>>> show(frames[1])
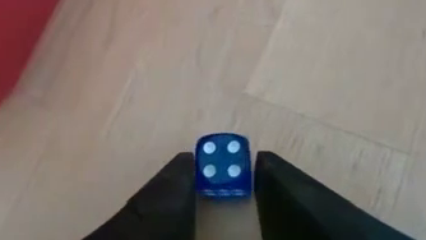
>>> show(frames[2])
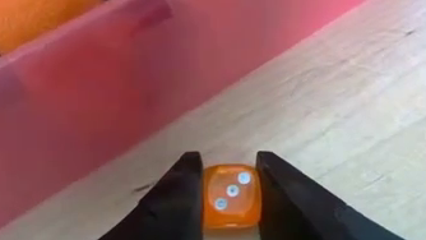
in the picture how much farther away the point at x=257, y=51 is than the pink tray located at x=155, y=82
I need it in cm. 2.8
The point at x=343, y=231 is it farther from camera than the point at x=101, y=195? No.
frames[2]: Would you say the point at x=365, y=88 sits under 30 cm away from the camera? Yes.
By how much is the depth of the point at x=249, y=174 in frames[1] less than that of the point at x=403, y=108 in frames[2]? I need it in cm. 3.4
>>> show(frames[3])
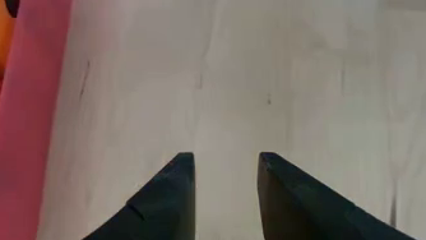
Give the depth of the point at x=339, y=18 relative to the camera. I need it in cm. 26.7
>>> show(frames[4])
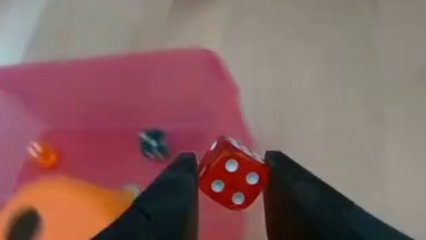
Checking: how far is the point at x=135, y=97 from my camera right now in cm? 26.8
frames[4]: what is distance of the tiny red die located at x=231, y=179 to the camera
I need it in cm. 10.5
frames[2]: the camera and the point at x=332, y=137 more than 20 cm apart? No.
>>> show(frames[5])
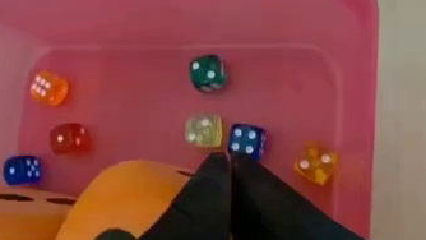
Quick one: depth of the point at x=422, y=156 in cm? 18.2
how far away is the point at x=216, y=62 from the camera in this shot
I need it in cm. 21.1
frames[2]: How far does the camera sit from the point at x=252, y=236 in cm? 12.2
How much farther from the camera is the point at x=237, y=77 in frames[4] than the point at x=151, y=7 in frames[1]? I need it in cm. 13.1
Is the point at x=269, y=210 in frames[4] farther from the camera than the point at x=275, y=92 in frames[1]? No.
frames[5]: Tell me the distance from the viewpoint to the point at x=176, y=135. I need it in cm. 21.8
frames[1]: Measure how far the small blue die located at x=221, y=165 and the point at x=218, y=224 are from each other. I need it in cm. 2.1
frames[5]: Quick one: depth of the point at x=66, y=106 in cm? 23.8
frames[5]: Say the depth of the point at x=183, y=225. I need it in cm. 6.8
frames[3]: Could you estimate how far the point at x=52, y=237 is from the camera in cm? 21.2
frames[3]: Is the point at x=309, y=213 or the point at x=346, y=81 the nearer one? point at x=309, y=213
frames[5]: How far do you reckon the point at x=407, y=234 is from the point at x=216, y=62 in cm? 11.5
